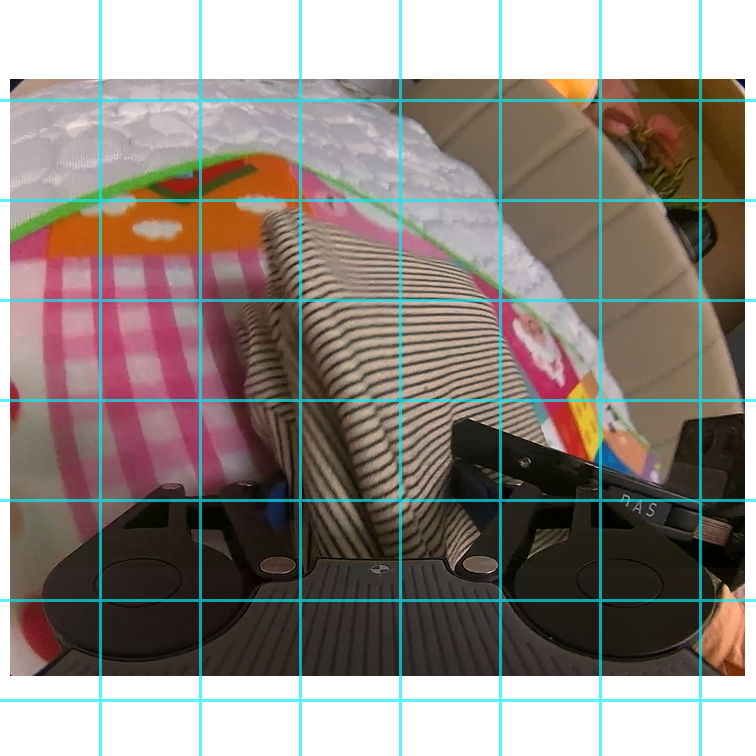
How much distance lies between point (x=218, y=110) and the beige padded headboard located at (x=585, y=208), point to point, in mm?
694 millimetres
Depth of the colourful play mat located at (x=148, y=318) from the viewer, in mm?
136 millimetres
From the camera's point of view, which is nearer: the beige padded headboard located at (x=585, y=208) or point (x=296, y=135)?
point (x=296, y=135)
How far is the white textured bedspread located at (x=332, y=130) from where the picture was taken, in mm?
364 millimetres
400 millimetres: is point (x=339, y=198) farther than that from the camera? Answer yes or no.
no
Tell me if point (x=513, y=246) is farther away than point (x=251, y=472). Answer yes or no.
yes
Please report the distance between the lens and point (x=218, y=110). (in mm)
240 millimetres
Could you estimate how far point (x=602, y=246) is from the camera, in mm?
586 millimetres
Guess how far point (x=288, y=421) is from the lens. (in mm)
123 millimetres
